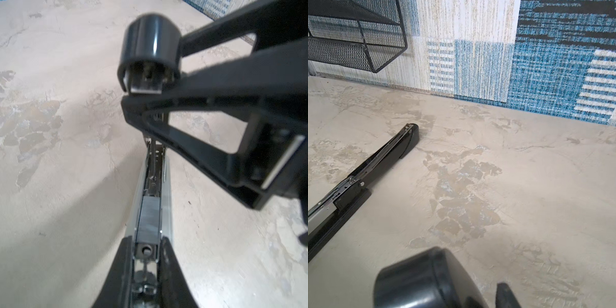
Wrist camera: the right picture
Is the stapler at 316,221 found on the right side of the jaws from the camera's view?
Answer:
nope
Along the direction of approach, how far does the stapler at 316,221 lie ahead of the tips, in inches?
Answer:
5.4 in
